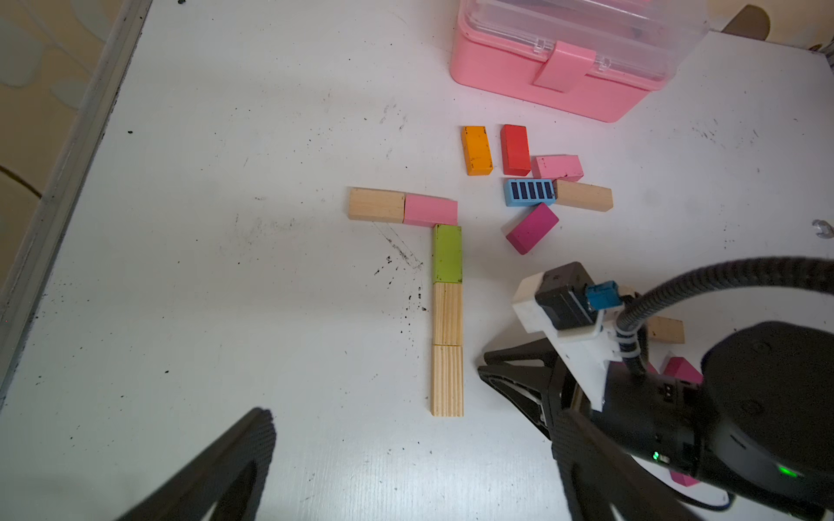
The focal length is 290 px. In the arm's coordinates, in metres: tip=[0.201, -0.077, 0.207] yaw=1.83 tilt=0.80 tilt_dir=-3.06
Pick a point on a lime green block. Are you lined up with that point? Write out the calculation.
Lime green block: at (447, 234)
Spot straight below the gripper: (380, 382)
Offset right in the image ≈ 0.067 m
Offset up in the image ≈ 0.139 m
Image right, in the arm's axes = (cos(yaw), sin(yaw)) = (cos(1.83), sin(1.83)) = (-0.256, 0.967)
Image up, in the arm's axes = (-sin(yaw), cos(yaw)) = (-0.967, -0.256)
Move = offset right × image right + offset up × image up = 0.067 × (-0.256, 0.967) + 0.139 × (-0.967, -0.256) = (-0.152, 0.029) m
New position = tip + move = (0.201, -0.077) + (-0.152, 0.029) = (0.049, -0.048) m
Length of the move = √((-0.152)² + 0.029²) = 0.155 m
Lined up (within 0.02 m)? 0.155 ≥ 0.02, so no
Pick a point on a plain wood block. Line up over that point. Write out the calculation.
Plain wood block: at (447, 355)
Spot straight below the gripper: (380, 382)
Offset right in the image ≈ 0.064 m
Offset up in the image ≈ 0.022 m
Image right, in the arm's axes = (cos(yaw), sin(yaw)) = (cos(1.83), sin(1.83)) = (-0.256, 0.967)
Image up, in the arm's axes = (-sin(yaw), cos(yaw)) = (-0.967, -0.256)
Move = offset right × image right + offset up × image up = 0.064 × (-0.256, 0.967) + 0.022 × (-0.967, -0.256) = (-0.038, 0.056) m
New position = tip + move = (0.201, -0.077) + (-0.038, 0.056) = (0.163, -0.021) m
Length of the move = √((-0.038)² + 0.056²) = 0.068 m
Lined up to begin with (within 0.02 m)? 0.068 ≥ 0.02, so no
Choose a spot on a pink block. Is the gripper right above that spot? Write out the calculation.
Pink block: at (531, 230)
Spot straight below the gripper: (380, 382)
Offset right in the image ≈ 0.165 m
Offset up in the image ≈ 0.150 m
Image right, in the arm's axes = (cos(yaw), sin(yaw)) = (cos(1.83), sin(1.83)) = (-0.256, 0.967)
Image up, in the arm's axes = (-sin(yaw), cos(yaw)) = (-0.967, -0.256)
Move = offset right × image right + offset up × image up = 0.165 × (-0.256, 0.967) + 0.150 × (-0.967, -0.256) = (-0.187, 0.121) m
New position = tip + move = (0.201, -0.077) + (-0.187, 0.121) = (0.014, 0.044) m
Length of the move = √((-0.187)² + 0.121²) = 0.223 m
Lined up (within 0.02 m)? 0.223 ≥ 0.02, so no
